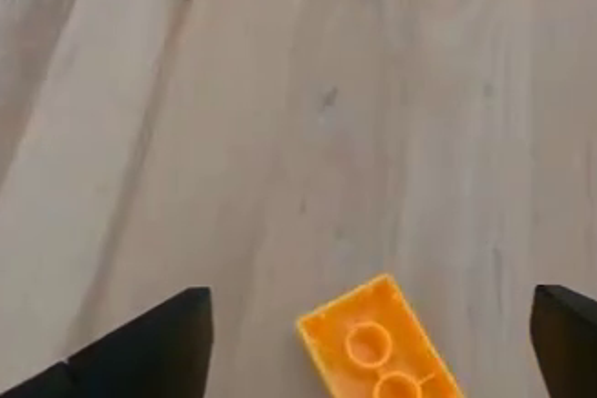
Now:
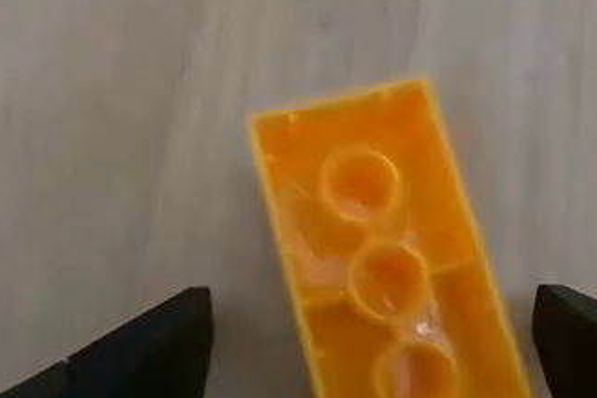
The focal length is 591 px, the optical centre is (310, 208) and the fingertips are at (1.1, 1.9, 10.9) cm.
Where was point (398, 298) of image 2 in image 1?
out of view
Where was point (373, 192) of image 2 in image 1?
[376, 346]
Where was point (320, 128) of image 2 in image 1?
[338, 316]
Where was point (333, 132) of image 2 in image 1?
[345, 316]
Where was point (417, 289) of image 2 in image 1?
out of view
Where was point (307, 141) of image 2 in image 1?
[333, 325]
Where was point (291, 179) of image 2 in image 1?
[328, 348]
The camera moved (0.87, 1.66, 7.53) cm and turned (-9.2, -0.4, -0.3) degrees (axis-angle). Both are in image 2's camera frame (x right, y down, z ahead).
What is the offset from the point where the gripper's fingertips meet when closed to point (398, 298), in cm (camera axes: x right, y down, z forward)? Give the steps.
In image 1: out of view, so can't triangulate
Depth ≈ 9.4 cm
Right of the camera = (x - centre x) * depth / focal length = (398 - 310) * 9.4 / 591 = 1.4 cm
Down from the camera = (y - centre y) * depth / focal length = (298 - 208) * 9.4 / 591 = 1.4 cm
Offset = (right, down, depth) - fingertips = (1.4, 1.4, 9.4) - (1.1, 1.9, 10.9) = (0.3, -0.5, -1.5) cm
Is that point where the fingertips would close? yes
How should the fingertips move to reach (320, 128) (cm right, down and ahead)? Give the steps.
In image 1: (338, 316)
Lens distortion: small
Without the rotation = (338, 316) rotated by (9.2, 0.4, 0.3) degrees = (341, 220)
Shift in y = 220 - 128 = 92 px
Pixels from centre = 220 - 208 = 12 px
Depth = (focal length * move down - pixels from centre * move ahead) / shift = (591 * 1.66 - 12 * 7.53) / 92 = (981.06 - 90.36) / 92 = 890.7 / 92 = 9.7 cm
Right of the camera = (x - centre x) * depth / focal length = (320 - 310) * 9.7 / 591 = 0.2 cm
Down from the camera = (y - centre y) * depth / focal length = (128 - 208) * 9.7 / 591 = -1.3 cm
Offset = (right, down, depth) - fingertips = (0.2, -1.3, 9.7) - (1.1, 1.9, 10.9) = (-0.9, -3.2, -1.2) cm
Is that point where the fingertips would close? no
